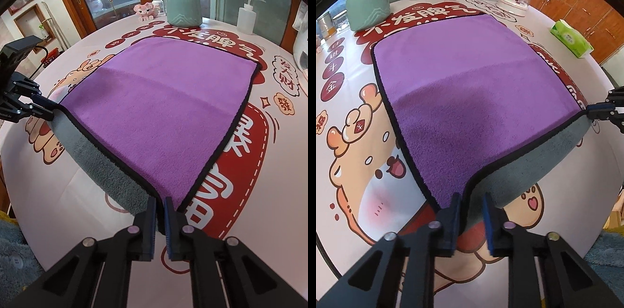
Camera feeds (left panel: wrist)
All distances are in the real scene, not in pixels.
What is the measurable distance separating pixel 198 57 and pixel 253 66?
0.11 m

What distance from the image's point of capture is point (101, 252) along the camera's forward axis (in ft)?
0.19

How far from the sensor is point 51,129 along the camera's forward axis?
0.21m

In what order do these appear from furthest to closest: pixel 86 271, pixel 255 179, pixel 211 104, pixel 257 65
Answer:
pixel 257 65 → pixel 211 104 → pixel 255 179 → pixel 86 271

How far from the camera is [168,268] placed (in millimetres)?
115

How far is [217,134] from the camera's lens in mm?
160

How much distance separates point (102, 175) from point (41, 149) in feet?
0.53

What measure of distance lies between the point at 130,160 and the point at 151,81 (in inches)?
5.23

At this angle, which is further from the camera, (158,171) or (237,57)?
(237,57)

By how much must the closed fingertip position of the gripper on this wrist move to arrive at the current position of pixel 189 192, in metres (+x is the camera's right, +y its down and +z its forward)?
(0.031, -0.005, 0.015)

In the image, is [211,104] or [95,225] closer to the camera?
[95,225]

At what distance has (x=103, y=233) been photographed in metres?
0.14

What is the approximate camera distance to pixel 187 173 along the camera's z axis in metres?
0.15

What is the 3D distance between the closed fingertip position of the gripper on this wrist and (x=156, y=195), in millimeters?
8

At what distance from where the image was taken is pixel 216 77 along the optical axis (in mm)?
196

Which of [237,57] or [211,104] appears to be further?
[237,57]

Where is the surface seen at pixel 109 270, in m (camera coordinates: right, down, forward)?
(-0.019, 0.047, 0.043)

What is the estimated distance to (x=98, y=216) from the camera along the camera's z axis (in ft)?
0.49

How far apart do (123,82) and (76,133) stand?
0.377 feet

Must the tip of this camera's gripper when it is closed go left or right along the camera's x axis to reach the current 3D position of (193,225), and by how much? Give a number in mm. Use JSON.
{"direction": "right", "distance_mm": 34}

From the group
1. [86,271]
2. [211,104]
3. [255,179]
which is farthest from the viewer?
[211,104]

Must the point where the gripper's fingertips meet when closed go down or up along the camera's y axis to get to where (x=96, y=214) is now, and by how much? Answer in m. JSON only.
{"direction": "down", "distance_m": 0.026}

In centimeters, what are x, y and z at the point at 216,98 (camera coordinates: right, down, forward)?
(8.7, -7.9, 18.0)

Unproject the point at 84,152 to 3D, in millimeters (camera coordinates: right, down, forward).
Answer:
(-85, -2, 166)

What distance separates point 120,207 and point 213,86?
208mm

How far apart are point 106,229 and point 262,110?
0.874 ft

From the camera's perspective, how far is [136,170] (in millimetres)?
158
